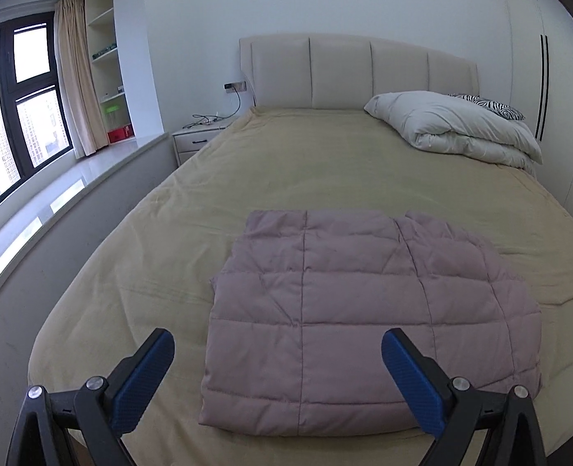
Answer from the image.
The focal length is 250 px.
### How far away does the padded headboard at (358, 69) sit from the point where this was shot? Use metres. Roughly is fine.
Approximately 1.58 m

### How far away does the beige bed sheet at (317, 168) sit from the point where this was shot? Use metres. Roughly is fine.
Approximately 0.81 m

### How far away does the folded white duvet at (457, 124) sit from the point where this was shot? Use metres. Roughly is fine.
Approximately 0.89 m

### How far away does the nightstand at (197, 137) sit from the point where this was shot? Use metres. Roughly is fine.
Approximately 1.81 m

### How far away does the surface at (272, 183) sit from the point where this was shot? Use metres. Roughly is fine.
Approximately 0.73 m

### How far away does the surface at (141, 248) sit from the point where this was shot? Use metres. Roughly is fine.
Approximately 0.48 m

